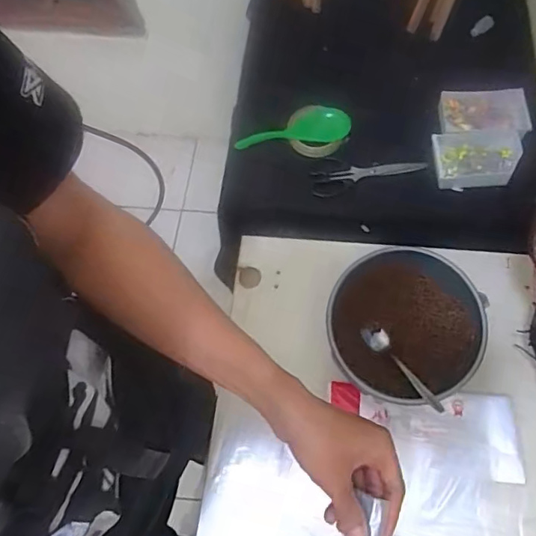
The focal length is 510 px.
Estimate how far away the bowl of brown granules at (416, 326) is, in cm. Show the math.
Opposite edges: (326, 326), (488, 326)
True size parallel to the image plane ≈ 21.7 cm
Size in the image = 488 − 326 = 162 px
Depth = focal length × true size / size in the image = 510 × 21.7 / 162 = 68.3 cm
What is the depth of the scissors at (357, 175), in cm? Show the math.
Opposite edges: (312, 186), (428, 166)
True size parallel to the image plane ≈ 19.4 cm
Size in the image = √((428 − 312)² + (186 − 166)²) = 118 px
Depth = focal length × true size / size in the image = 510 × 19.4 / 118 = 83.8 cm
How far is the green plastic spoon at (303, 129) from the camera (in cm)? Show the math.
Opposite edges: (236, 142), (347, 136)
True size parallel to the image plane ≈ 18.6 cm
Size in the image = √((347 − 236)² + (142 − 136)²) = 111 px
Depth = focal length × true size / size in the image = 510 × 18.6 / 111 = 85.5 cm
